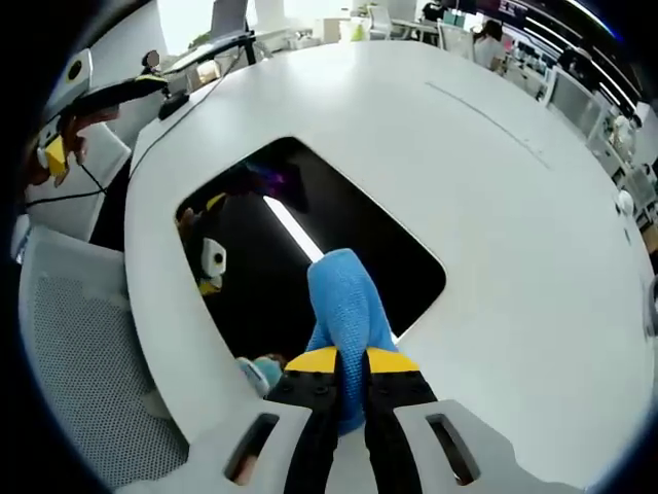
Operator: Tell me the distance from the viewpoint to the spot at pixel 438,111. (Unit: centimetres) Roughly is fine. Number only.
Robot: 26
Operator: Tell me how far into the scene the blue cloth seen at 344,304 sits, measured from the camera. (Unit: centimetres) Roughly is fine. Number only.
Robot: 12
